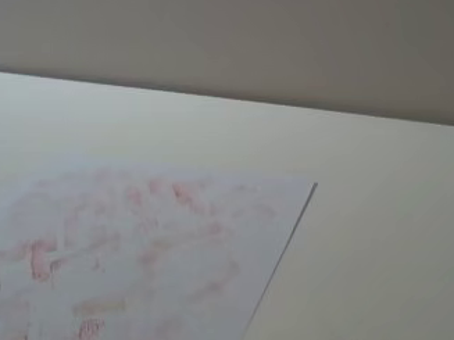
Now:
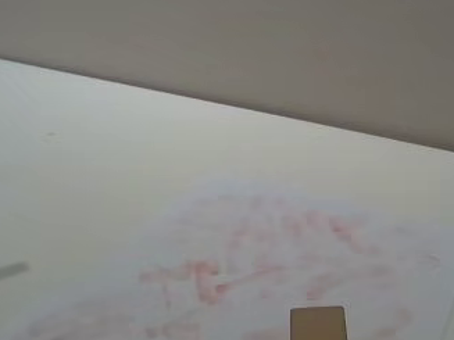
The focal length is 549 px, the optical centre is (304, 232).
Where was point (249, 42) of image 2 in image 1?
[89, 14]
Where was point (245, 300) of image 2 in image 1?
[78, 272]
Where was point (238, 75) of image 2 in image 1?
[85, 50]
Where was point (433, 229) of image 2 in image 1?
[272, 183]
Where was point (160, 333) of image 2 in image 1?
out of view
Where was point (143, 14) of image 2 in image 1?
out of view
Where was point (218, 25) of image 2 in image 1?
out of view
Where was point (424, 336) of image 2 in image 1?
[250, 285]
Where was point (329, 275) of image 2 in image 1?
[165, 239]
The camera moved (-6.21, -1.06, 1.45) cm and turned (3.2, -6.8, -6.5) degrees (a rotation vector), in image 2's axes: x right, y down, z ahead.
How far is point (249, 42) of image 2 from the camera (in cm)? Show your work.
Match in image 1: (89, 14)
Lens distortion: small
Without the rotation = (89, 14) rotated by (-3.2, 6.8, 6.5) degrees = (187, 38)
Disparity in x = 187 − 249 = -62 px
Pixels from centre = 187 − 304 = -117 px
Depth = (focal length × move right − pixels from centre × move ahead) / disparity = (549 × (-6.21) − (-117) × 1.45) / (-62) = (-3409.29 − (-169.65)) / (-62) = -3239.64 / (-62) = 52.3 cm
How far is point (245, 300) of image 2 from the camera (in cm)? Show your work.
Match in image 1: (78, 272)
Lens distortion: small
Without the rotation = (78, 272) rotated by (-3.2, 6.8, 6.5) degrees = (145, 279)
Disparity in x = 145 − 245 = -100 px
Pixels from centre = 145 − 304 = -159 px
Depth = (focal length × move right − pixels from centre × move ahead) / disparity = (549 × (-6.21) − (-159) × 1.45) / (-100) = (-3409.29 − (-230.55)) / (-100) = -3178.74 / (-100) = 31.8 cm
